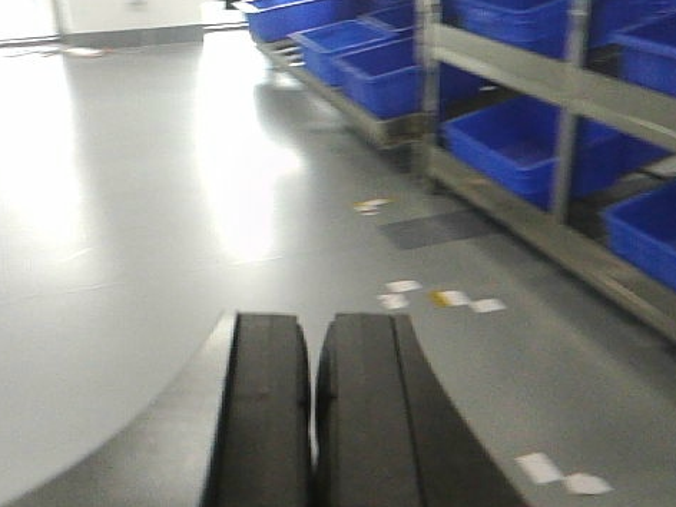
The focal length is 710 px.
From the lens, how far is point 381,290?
1902 millimetres

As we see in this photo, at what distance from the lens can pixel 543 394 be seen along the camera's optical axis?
4.879 feet

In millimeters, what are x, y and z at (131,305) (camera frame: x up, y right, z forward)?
(-143, -563, 1914)

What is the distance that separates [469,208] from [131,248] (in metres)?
1.029

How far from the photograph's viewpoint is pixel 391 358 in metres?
0.104

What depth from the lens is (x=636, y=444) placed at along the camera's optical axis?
4.365ft

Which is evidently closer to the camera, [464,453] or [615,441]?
[464,453]

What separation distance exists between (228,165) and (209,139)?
306 mm

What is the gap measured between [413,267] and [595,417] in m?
0.664

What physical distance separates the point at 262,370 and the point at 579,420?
1415 millimetres

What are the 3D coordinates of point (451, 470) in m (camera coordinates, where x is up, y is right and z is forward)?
(-0.024, 0.013, 0.083)

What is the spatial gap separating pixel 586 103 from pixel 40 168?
2.121m

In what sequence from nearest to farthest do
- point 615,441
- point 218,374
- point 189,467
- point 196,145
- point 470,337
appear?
point 189,467, point 218,374, point 615,441, point 470,337, point 196,145

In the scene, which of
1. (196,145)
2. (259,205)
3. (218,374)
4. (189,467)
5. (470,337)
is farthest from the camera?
(196,145)

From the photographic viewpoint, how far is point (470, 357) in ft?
5.412

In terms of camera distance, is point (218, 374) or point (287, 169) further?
point (287, 169)

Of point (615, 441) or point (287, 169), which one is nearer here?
point (615, 441)

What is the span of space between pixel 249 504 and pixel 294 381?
0.077 ft

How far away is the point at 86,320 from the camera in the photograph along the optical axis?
188.2cm

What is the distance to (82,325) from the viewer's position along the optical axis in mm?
1866

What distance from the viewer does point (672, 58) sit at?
141.6cm

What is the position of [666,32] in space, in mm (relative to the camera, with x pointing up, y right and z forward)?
(475, 701, 1548)

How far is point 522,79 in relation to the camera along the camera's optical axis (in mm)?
1880
